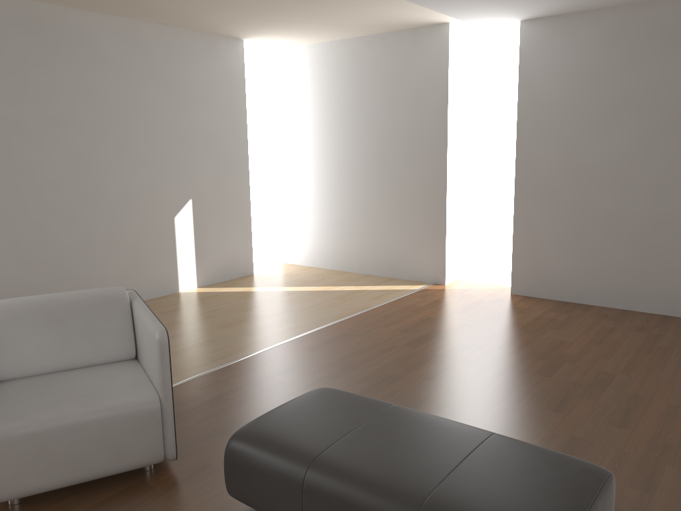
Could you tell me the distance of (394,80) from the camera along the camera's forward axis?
20.1ft

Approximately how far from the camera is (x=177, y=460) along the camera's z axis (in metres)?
2.73

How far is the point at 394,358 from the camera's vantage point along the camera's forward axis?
4.01 metres

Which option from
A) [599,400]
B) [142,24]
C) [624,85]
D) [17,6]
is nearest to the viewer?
[599,400]

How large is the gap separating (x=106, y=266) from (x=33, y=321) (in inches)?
103

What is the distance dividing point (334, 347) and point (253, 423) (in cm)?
192

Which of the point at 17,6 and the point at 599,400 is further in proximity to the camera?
the point at 17,6

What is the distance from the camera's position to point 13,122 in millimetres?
4590

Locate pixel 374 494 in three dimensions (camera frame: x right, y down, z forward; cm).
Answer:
(11, 76, 188)

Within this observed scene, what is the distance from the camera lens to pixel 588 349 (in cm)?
412

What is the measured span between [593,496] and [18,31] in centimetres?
493

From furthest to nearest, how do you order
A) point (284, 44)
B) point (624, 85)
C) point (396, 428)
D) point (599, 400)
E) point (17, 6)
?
point (284, 44) → point (624, 85) → point (17, 6) → point (599, 400) → point (396, 428)

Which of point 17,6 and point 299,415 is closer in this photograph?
point 299,415

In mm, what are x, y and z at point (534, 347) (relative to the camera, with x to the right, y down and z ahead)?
(1373, 652, 4177)

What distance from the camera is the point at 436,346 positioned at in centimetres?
424

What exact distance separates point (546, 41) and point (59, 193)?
4376mm

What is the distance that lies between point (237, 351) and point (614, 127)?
11.7ft

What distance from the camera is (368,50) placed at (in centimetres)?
627

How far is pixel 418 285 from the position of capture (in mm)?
6123

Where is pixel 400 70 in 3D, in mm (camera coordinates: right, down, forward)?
(620, -1907, 6072)

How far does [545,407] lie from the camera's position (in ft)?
10.5

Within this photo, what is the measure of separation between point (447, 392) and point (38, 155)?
3.71 m
